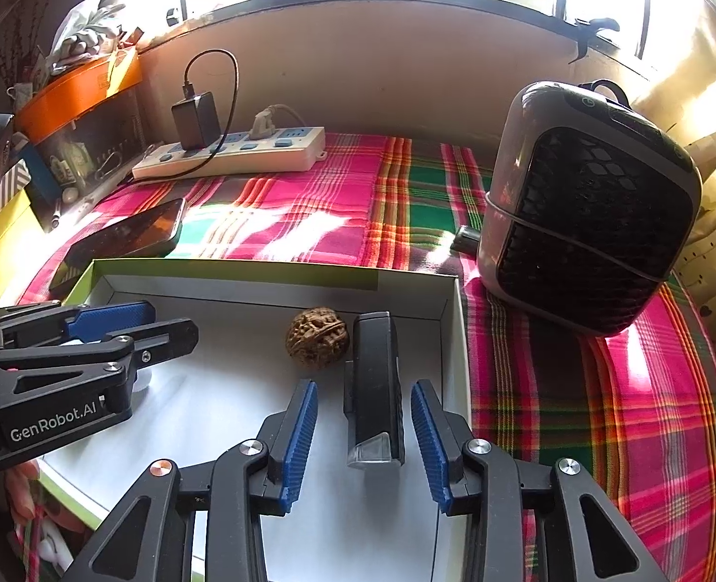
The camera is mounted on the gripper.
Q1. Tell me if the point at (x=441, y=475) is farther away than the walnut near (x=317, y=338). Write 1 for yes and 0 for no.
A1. 0

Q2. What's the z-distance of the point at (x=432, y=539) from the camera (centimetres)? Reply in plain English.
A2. About 9.2 cm.

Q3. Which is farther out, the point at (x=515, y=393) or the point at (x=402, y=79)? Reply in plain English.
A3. It would be the point at (x=402, y=79).

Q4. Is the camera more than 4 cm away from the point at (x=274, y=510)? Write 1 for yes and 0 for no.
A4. 1

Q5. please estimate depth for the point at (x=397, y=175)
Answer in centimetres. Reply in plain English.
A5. 28.5 cm, roughly.

